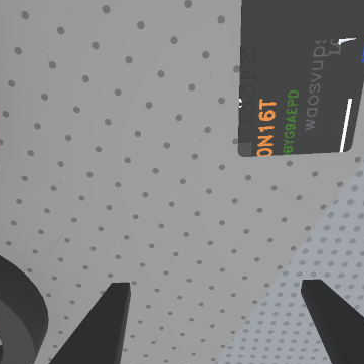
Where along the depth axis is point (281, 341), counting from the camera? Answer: Roughly 229 millimetres.
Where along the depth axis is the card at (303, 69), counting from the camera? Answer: Roughly 149 millimetres.
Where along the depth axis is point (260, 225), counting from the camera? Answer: Roughly 187 millimetres.
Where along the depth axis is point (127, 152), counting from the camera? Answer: Roughly 167 millimetres.
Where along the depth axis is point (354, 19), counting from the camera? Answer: Roughly 141 millimetres.
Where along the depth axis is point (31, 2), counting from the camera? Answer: Roughly 137 millimetres.
